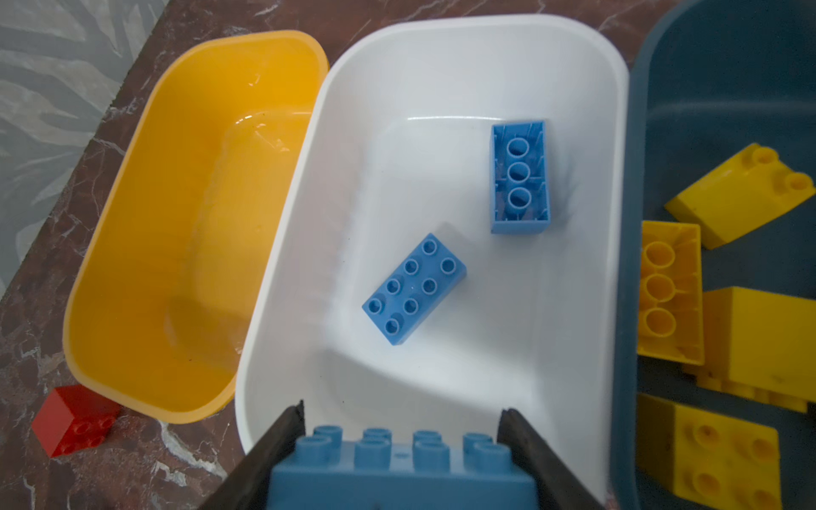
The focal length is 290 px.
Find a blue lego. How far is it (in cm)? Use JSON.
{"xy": [429, 273], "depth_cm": 17.9}
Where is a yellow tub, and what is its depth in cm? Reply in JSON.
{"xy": [171, 271], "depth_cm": 25.1}
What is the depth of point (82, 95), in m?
0.395
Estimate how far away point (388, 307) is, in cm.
18.0
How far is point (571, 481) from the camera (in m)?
0.062
